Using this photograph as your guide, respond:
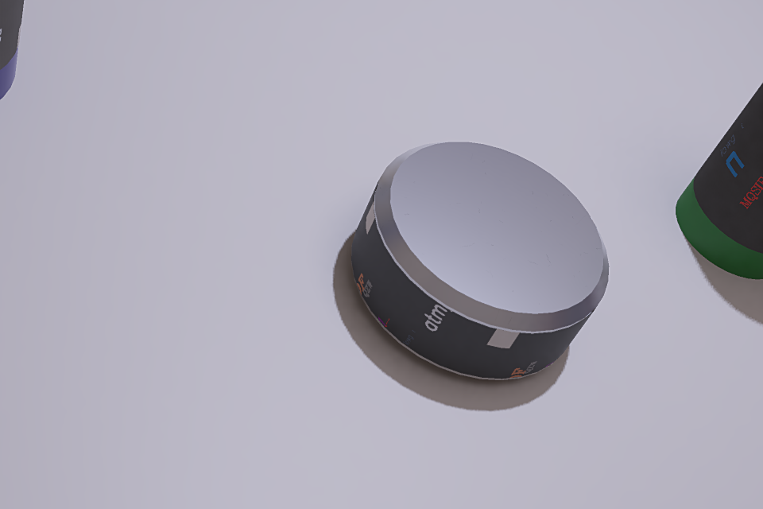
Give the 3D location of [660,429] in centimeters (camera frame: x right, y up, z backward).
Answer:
(9.6, -6.0, -38.9)

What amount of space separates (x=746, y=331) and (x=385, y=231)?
0.16m

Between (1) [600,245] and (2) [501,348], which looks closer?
(2) [501,348]

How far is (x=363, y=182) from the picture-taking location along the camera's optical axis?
0.42 m

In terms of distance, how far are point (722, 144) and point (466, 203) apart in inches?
5.09

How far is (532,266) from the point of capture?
370 millimetres

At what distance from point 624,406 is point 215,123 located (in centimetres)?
17.9

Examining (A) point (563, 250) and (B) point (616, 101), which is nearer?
(A) point (563, 250)

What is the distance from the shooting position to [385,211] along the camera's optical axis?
1.204 feet

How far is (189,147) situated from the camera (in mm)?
406

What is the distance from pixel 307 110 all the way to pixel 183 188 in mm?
71

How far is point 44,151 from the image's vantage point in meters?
0.38

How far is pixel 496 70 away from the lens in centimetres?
50.0

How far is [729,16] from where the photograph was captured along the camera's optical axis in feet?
1.98

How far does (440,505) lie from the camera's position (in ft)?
1.11

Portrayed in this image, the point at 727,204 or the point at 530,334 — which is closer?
the point at 530,334

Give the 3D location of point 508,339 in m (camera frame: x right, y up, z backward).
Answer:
(0.040, -0.027, -0.357)
